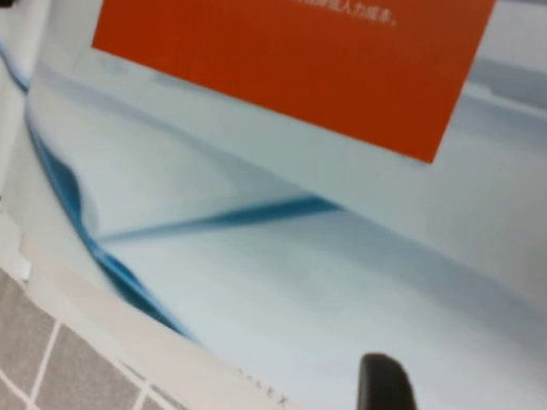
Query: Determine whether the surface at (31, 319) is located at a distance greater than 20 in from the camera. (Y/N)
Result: N
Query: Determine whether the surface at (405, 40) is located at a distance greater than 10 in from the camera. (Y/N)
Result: N
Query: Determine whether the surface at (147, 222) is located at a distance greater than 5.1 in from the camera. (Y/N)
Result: Y
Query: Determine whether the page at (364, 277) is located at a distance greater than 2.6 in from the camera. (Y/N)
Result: Y
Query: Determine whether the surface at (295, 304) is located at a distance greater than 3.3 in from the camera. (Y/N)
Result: Y
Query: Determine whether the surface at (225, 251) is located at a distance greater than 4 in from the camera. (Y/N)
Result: Y
